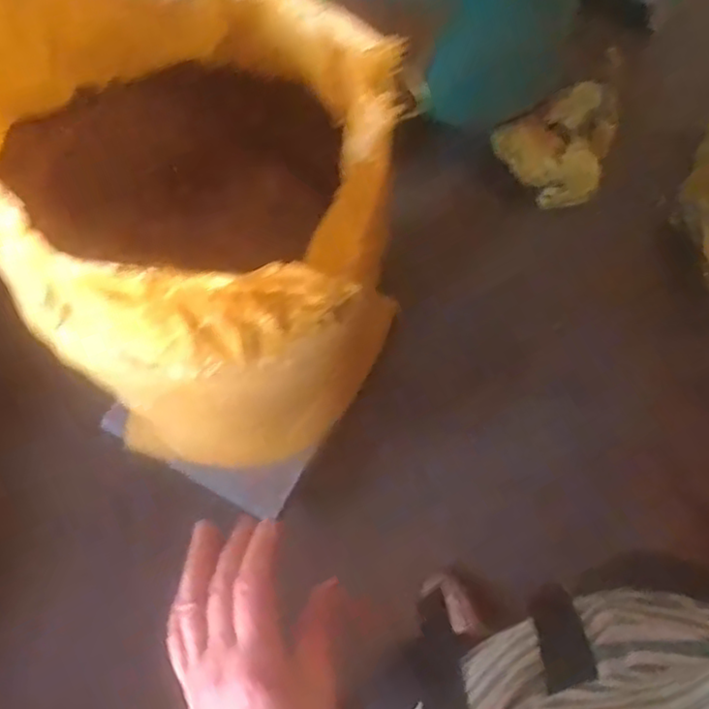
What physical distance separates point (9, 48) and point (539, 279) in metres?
1.28

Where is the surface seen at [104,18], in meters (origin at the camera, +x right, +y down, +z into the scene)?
(-0.248, -0.334, 0.674)

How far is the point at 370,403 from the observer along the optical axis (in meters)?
1.62

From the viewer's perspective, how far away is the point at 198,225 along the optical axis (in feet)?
2.81

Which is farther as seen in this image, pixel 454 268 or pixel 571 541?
pixel 454 268

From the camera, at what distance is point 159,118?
0.77 meters

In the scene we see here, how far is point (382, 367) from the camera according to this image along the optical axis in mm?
1602

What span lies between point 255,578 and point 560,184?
1.30 m

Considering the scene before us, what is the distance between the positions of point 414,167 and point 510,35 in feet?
1.34

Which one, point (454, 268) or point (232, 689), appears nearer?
point (232, 689)

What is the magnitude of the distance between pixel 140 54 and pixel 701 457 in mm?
1159

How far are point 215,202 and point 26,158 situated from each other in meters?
0.21

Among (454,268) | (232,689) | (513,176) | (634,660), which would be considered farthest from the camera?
(454,268)

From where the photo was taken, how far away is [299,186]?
83.2 centimetres

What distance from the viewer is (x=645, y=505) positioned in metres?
1.37

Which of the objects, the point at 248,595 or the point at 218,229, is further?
the point at 218,229

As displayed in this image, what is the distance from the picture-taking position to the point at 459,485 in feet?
5.17

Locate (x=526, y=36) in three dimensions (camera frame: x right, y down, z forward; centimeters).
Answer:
(34.7, -64.0, 131.1)

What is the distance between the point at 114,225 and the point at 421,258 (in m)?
1.07

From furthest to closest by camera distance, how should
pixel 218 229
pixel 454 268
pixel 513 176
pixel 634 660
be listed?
pixel 454 268 > pixel 513 176 > pixel 218 229 > pixel 634 660

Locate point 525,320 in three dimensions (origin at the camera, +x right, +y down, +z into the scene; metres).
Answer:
(0.450, -0.090, 1.714)

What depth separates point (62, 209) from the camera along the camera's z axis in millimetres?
780

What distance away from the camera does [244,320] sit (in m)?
0.55
